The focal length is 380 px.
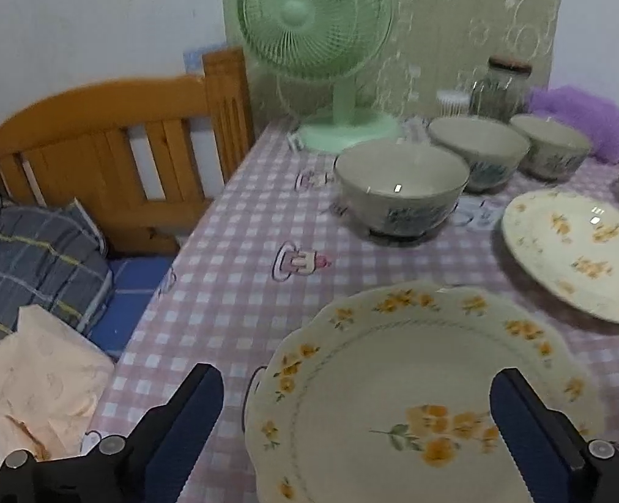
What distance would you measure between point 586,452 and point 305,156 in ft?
1.67

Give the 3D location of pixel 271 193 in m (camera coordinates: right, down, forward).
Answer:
(-0.047, -0.070, 0.453)

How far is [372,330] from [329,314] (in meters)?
0.03

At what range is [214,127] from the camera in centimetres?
68.0

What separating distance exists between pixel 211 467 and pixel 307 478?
6.6 cm

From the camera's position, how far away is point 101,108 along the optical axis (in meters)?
0.69

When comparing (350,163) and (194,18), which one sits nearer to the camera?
(350,163)

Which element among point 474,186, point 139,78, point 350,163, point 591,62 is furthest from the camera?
point 139,78

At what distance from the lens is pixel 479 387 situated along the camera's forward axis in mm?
223

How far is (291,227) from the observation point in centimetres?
39.3

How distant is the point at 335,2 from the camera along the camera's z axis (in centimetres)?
35.8

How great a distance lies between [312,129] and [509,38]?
1.258 ft

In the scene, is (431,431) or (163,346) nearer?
(431,431)

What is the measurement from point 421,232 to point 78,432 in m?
0.51

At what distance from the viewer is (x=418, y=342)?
252 millimetres

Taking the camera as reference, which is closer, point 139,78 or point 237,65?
point 237,65

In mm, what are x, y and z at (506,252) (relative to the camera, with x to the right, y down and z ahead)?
(193, 0, 334)

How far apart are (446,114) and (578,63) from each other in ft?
1.00

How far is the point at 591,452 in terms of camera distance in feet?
0.19

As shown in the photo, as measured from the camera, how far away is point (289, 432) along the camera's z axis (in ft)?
0.66

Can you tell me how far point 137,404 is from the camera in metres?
0.24

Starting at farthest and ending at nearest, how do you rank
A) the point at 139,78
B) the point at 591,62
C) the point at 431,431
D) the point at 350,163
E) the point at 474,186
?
the point at 139,78
the point at 591,62
the point at 474,186
the point at 350,163
the point at 431,431

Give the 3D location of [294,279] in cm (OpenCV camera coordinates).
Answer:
(-1.3, 2.5, 33.2)
